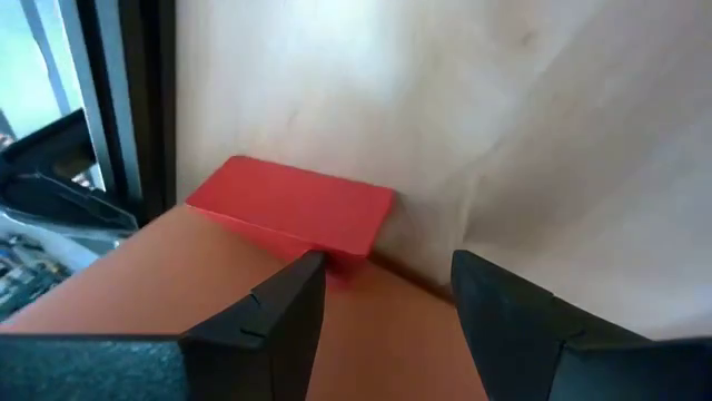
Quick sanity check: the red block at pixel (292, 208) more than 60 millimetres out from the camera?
Yep
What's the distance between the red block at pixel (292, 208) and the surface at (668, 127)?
96 millimetres
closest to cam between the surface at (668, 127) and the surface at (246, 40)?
The surface at (668, 127)
